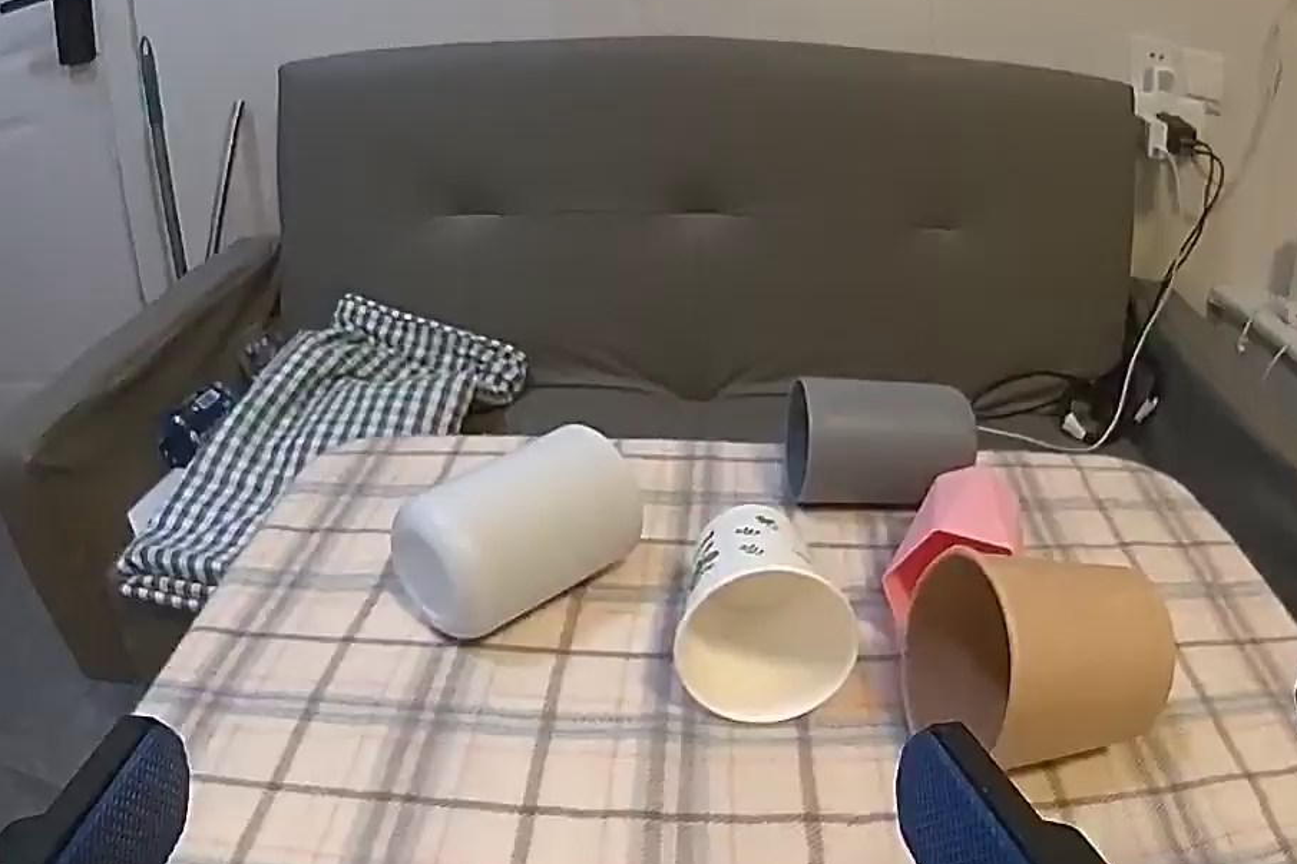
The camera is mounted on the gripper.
### Which side of the image centre has room free of the brown cup near x=1038, y=659, right or left?
[A] left [B] right
A

### If you listed the objects in the order a Hebrew reader scans a line, which comes first, the white cylinder cup near x=519, y=548 or the brown cup near x=1038, y=659?
[A] the brown cup [B] the white cylinder cup
A

### To crop away whatever lies beyond the grey cup near x=880, y=440, on the side opposite the white cylinder cup near x=519, y=548, which edge of the image would you trim, left or right?
[A] left [B] right
B

### For the longest reach from an image edge to the grey cup near x=880, y=440, should the arm enter from the right or left edge?
[A] right [B] left
B

### In a re-render with exponential distance fog, which would show stronger contrast, the grey cup near x=880, y=440 or the brown cup near x=1038, y=659?
[A] the grey cup [B] the brown cup
B

